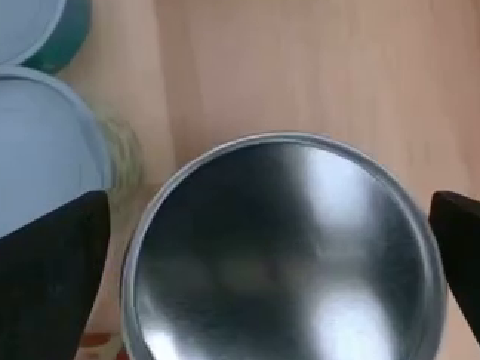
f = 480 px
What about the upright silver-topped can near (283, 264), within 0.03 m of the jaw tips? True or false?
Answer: True.
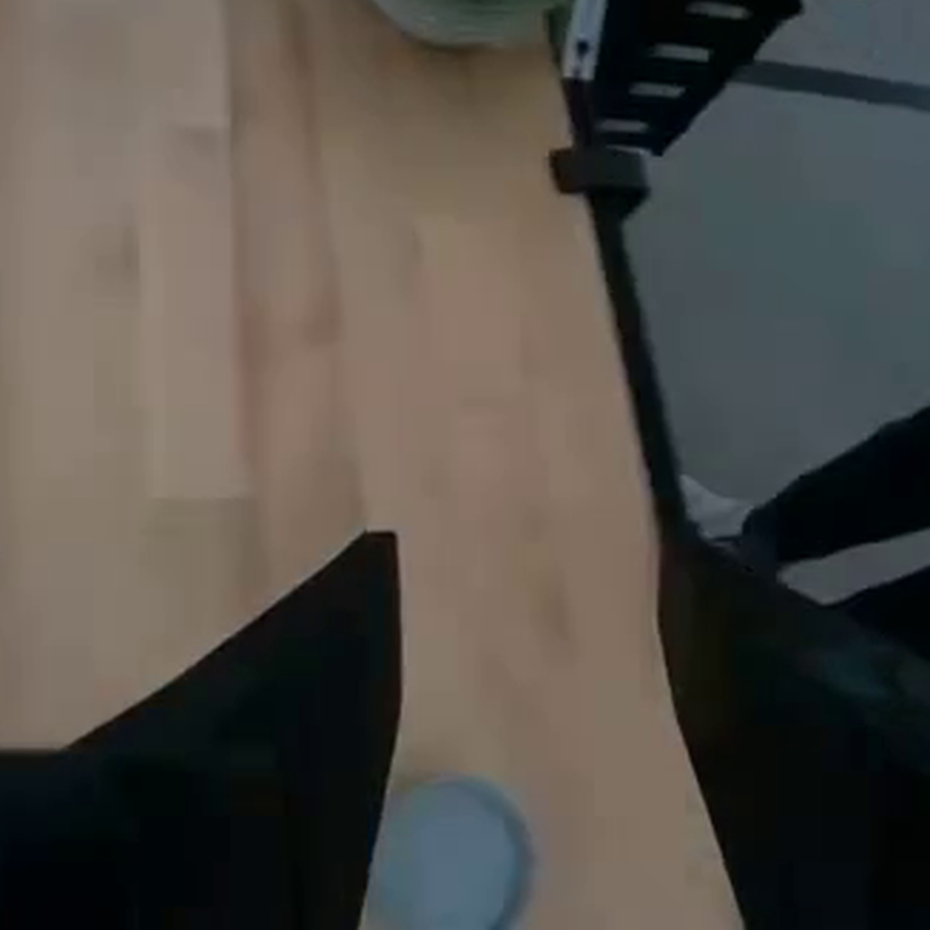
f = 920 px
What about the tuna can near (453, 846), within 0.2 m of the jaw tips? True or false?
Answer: False.
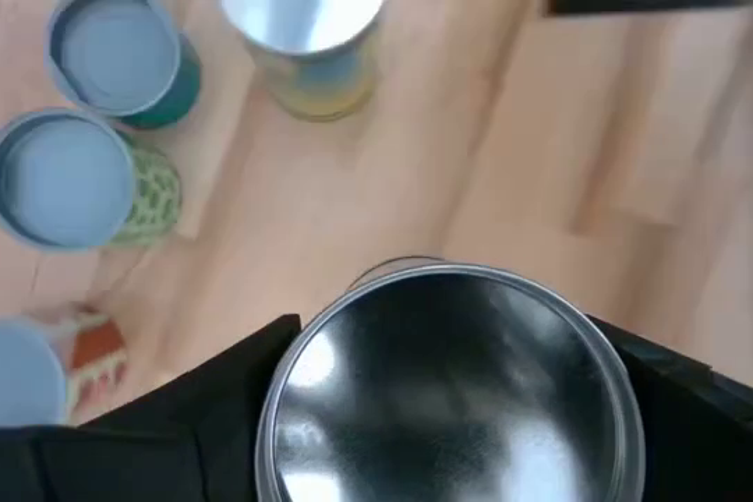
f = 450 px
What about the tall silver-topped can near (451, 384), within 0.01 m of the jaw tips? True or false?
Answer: False.
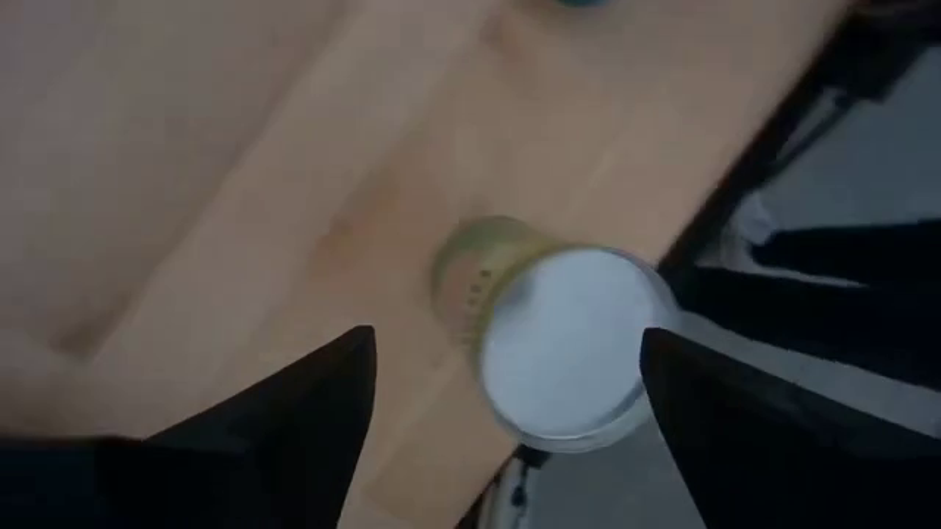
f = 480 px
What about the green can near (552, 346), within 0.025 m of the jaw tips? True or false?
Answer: False.
